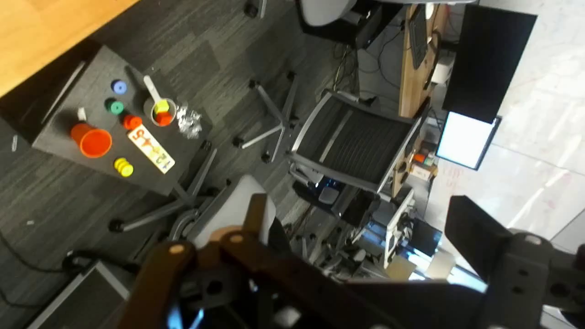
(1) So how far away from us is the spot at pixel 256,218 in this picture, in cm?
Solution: about 13.1 cm
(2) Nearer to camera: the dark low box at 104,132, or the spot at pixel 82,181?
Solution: the dark low box at 104,132
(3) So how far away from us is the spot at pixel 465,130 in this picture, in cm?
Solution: about 201.7 cm
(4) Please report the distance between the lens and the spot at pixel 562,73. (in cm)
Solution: about 168.8 cm
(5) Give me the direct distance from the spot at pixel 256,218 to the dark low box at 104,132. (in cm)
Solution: about 90.3 cm
